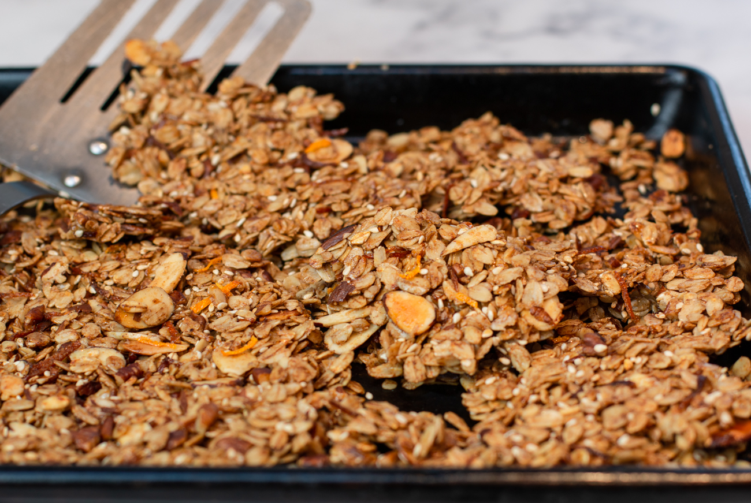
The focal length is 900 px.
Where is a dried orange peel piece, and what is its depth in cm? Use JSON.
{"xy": [157, 343], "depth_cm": 29.3}
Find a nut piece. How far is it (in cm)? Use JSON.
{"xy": [148, 314], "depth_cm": 29.8}
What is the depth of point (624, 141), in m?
0.394
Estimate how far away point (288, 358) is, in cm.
28.5
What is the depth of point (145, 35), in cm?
39.1
